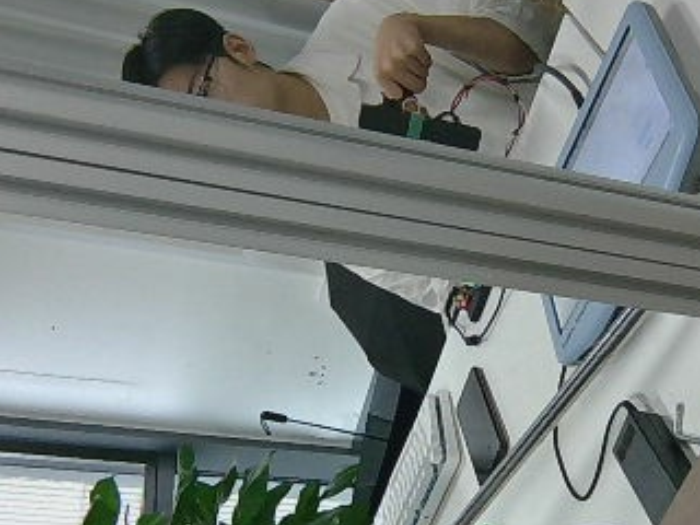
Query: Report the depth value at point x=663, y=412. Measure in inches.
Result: 32.8 in
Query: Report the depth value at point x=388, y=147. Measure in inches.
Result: 19.1 in
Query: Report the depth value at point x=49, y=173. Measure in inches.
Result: 18.1 in
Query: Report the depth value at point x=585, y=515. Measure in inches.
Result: 37.0 in
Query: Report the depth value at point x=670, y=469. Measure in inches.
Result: 30.3 in
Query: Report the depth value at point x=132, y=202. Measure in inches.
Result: 18.7 in
